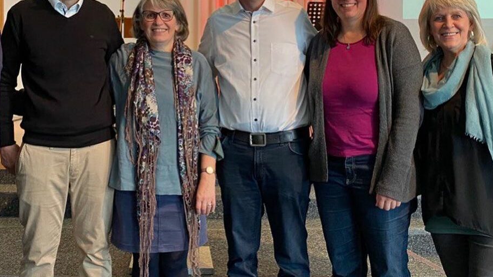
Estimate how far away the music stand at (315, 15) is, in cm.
427.7
